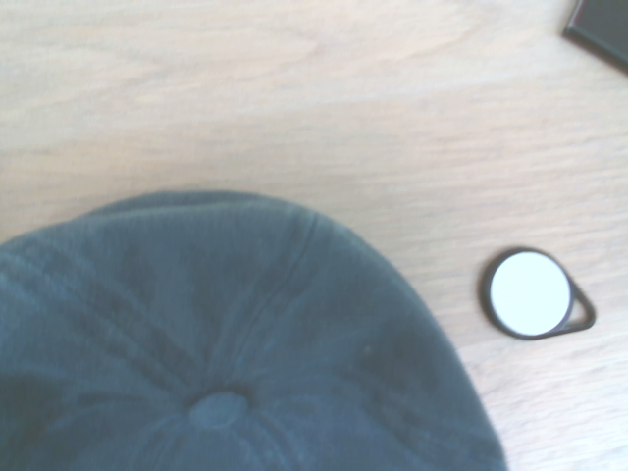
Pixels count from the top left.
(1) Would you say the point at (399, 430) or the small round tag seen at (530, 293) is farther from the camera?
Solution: small round tag seen at (530, 293)
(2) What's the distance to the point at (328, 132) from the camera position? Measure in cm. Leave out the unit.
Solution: 21.6
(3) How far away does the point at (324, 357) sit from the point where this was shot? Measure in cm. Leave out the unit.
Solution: 15.9
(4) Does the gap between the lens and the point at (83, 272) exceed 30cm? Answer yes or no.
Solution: no
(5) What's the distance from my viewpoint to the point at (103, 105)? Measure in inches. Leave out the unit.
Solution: 8.1
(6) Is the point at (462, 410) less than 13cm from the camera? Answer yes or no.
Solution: no
